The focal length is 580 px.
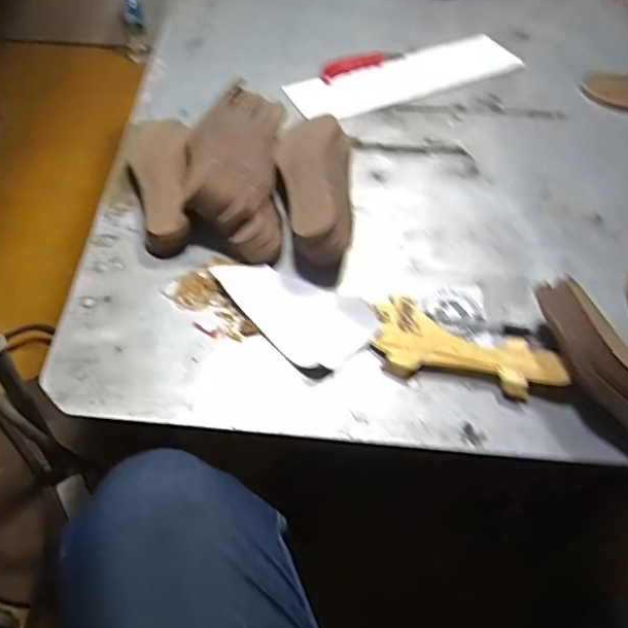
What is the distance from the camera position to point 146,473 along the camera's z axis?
477 millimetres

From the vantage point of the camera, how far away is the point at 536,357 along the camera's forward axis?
0.647 metres

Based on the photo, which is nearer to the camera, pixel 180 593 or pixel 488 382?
pixel 180 593

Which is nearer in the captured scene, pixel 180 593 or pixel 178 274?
pixel 180 593

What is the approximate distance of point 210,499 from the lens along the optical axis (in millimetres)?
480

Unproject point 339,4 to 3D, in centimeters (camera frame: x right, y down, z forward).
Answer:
(4.9, -63.0, 115.2)

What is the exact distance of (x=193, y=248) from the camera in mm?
710

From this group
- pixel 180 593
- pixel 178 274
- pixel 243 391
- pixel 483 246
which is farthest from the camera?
pixel 483 246

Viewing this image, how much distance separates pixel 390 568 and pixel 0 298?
1.026m

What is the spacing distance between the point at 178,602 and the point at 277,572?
0.306 ft

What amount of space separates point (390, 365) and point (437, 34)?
0.724 metres

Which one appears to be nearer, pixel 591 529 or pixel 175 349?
pixel 175 349

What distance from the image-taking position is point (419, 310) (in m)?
0.675

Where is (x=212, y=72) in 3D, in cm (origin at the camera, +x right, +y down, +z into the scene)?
(-17.6, -41.8, 96.0)

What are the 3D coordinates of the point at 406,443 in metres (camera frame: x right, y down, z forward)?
(0.087, 0.126, 0.598)

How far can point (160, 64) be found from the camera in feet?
3.139

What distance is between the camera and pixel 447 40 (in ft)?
3.468

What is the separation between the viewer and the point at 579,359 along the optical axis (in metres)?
0.600

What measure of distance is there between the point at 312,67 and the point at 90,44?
3.508 ft

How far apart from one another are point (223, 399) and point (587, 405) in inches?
14.49

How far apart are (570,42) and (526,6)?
0.357ft

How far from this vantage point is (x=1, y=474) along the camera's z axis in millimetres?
956

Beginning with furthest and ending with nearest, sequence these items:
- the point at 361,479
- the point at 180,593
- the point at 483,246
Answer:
the point at 361,479, the point at 483,246, the point at 180,593
